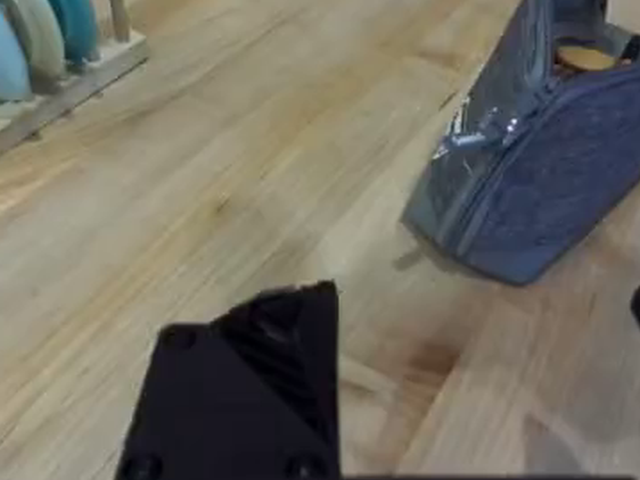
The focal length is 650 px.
Query: between the spot at pixel (312,95) and the spot at pixel (505,102) which is further from camera
Result: The spot at pixel (312,95).
Query: I'm trying to tell which is farther from the camera, the spot at pixel (0,377) or the spot at pixel (220,277).
Result: The spot at pixel (220,277).
Query: What depth does the camera see the spot at pixel (50,63) at (m)?
Result: 0.350 metres.
